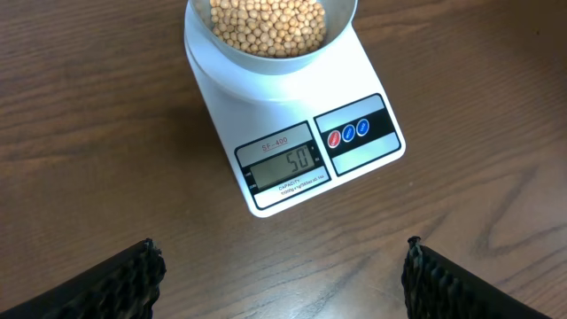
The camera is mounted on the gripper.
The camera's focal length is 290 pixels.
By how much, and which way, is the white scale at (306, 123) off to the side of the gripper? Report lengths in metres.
right: 0.018
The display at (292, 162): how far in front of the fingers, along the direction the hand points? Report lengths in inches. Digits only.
5.7
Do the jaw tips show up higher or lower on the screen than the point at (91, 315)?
higher
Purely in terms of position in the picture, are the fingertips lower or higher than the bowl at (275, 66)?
lower
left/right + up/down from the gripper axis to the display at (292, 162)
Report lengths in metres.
right: 0.006 / down: 0.036
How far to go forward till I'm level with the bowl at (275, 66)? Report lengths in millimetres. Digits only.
134
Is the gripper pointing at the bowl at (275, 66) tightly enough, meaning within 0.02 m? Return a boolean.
false
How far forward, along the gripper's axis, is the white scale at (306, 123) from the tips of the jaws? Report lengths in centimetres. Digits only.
16.5
